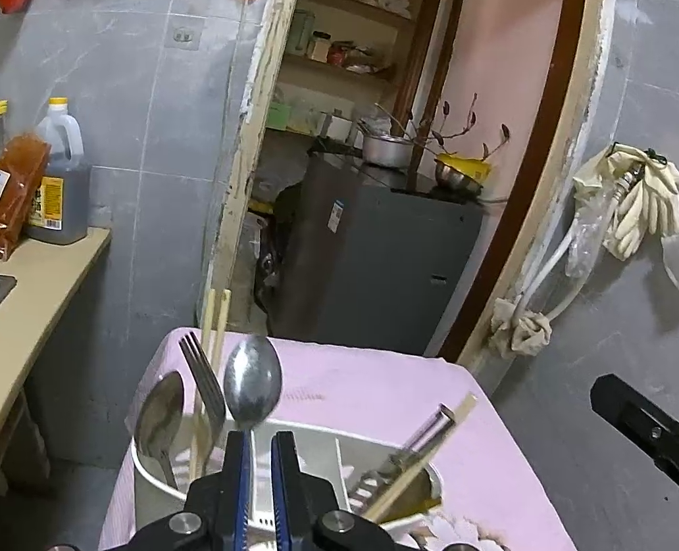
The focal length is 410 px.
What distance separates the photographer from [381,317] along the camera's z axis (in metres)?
1.38

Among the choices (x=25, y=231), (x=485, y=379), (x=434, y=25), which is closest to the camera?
(x=25, y=231)

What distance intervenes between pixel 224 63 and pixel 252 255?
3.766 ft

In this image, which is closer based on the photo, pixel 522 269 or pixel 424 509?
pixel 424 509

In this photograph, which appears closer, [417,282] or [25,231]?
[25,231]

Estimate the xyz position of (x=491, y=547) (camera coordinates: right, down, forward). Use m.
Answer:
(0.173, 0.265, 0.328)

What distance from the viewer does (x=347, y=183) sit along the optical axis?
123.0 cm

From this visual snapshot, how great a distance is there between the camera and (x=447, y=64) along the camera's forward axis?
1707 millimetres

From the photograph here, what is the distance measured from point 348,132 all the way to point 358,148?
23.5 cm

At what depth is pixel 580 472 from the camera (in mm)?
754

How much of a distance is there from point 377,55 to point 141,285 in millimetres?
1737

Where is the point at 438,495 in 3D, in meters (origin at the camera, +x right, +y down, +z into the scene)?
(0.067, 0.132, 0.220)

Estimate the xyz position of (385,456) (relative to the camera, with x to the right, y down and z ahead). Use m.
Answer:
(0.034, 0.117, 0.248)

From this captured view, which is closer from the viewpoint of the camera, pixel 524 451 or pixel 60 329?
pixel 60 329

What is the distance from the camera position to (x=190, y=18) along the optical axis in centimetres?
55.4

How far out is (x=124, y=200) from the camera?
0.66 metres

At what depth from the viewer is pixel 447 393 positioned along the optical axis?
0.55 meters

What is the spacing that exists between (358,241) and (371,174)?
257 mm

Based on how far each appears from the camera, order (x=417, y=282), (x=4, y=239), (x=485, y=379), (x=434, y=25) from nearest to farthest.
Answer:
(x=4, y=239)
(x=485, y=379)
(x=417, y=282)
(x=434, y=25)

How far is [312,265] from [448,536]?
3.737ft

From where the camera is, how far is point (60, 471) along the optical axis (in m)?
0.84

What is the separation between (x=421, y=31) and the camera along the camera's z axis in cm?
175.5

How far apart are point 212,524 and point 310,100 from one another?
2.09 m
